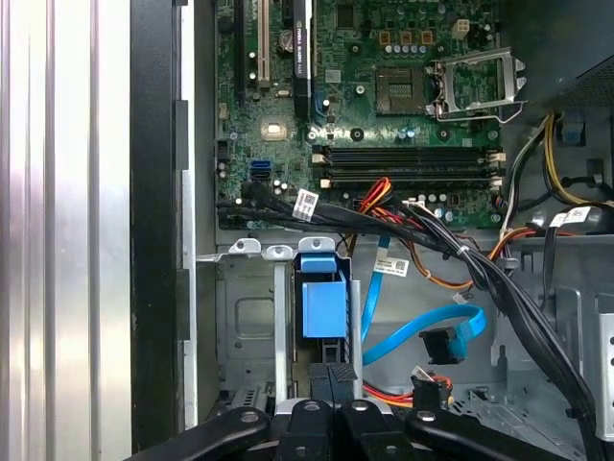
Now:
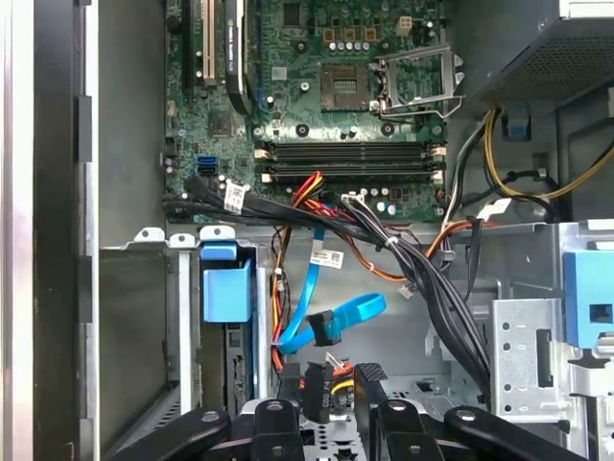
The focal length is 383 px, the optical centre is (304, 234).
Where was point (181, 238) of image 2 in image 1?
[278, 250]
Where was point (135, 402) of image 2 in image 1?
[201, 416]
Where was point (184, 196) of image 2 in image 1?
[238, 202]
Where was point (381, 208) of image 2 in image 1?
[438, 215]
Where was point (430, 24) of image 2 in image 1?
[487, 27]
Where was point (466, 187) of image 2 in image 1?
[521, 193]
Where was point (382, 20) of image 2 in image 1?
[437, 23]
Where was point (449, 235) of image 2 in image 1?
[509, 243]
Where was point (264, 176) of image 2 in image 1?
[323, 181]
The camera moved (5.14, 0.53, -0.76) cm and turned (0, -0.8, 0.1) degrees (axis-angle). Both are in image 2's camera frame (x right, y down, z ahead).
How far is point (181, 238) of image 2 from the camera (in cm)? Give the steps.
Match in image 1: (278, 250)
Lens distortion: small
Corrected for the turn = (278, 250) rotated by (0, 0.8, -0.1) degrees = (283, 250)
Parallax in x = 283 - 181 = 102 px
Pixels from centre = 283 - 304 = -21 px
Depth = (focal length * move right - pixels from centre * move ahead) / parallax = (383 * 5.14 - (-21) * (-0.76)) / 102 = (1968.62 - 15.96) / 102 = 1952.66 / 102 = 19.1 cm
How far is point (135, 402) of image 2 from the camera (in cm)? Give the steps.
Match in image 1: (201, 416)
Lens distortion: small
Corrected for the turn = (201, 416) rotated by (0, 0.8, -0.1) degrees = (207, 416)
Parallax in x = 207 - 135 = 72 px
Pixels from centre = 207 - 304 = -97 px
Depth = (focal length * move right - pixels from centre * move ahead) / parallax = (383 * 5.14 - (-97) * (-0.76)) / 72 = (1968.62 - 73.72) / 72 = 1894.9 / 72 = 26.3 cm
